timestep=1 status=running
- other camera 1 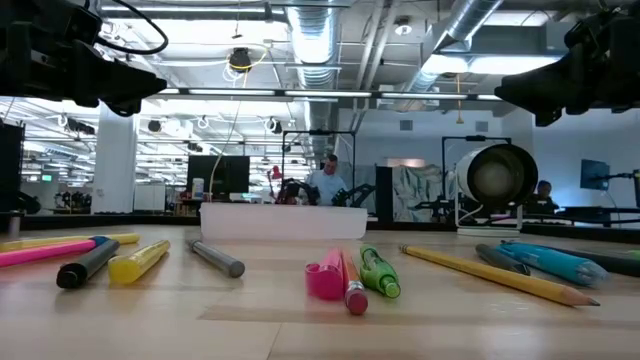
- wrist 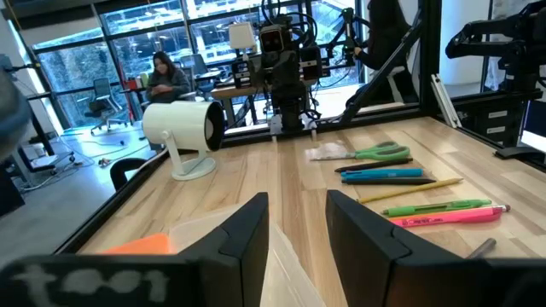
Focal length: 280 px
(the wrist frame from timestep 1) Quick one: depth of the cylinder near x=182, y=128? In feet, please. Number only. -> 1.8
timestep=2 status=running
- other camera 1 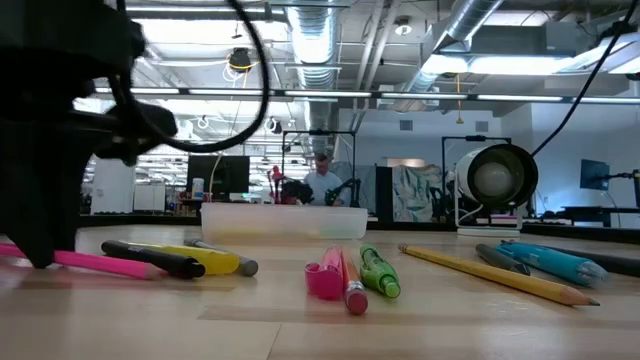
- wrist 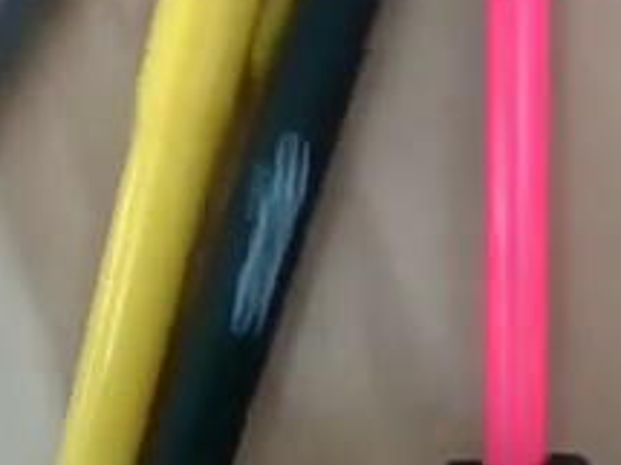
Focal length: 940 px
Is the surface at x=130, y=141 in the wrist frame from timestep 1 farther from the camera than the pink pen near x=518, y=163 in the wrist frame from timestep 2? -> Yep.
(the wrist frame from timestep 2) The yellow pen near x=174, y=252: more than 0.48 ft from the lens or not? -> Nope.
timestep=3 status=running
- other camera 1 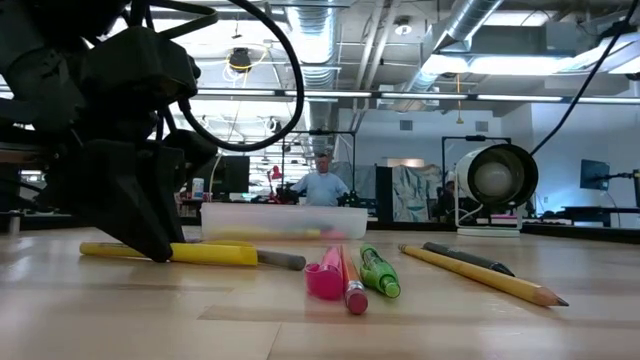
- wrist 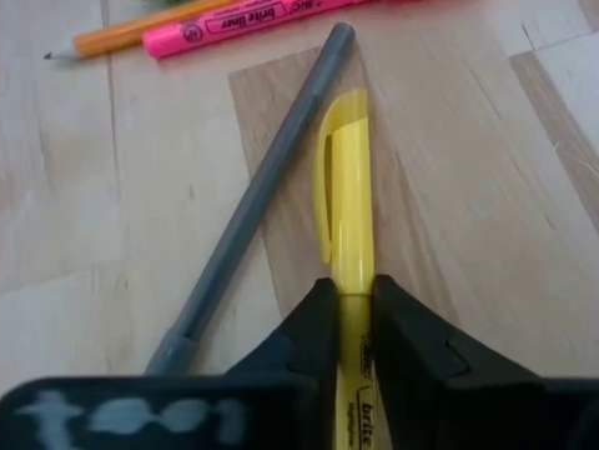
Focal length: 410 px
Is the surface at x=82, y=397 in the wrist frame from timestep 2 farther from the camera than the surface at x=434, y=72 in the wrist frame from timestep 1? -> Nope.
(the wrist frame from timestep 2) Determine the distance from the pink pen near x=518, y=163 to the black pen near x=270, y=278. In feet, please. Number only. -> 0.1
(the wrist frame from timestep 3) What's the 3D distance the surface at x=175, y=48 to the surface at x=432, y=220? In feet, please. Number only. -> 0.3
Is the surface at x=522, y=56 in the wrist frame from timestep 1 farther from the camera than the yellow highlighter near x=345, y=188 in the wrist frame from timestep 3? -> Yep.
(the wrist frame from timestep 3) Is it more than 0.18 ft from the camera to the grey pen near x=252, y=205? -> Yep.
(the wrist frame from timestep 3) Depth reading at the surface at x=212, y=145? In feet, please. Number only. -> 0.4
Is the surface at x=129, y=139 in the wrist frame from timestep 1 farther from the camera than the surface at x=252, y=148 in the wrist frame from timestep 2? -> Yep.
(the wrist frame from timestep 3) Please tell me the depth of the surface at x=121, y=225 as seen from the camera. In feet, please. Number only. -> 0.4
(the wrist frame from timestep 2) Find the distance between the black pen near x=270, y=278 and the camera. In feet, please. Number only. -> 0.4
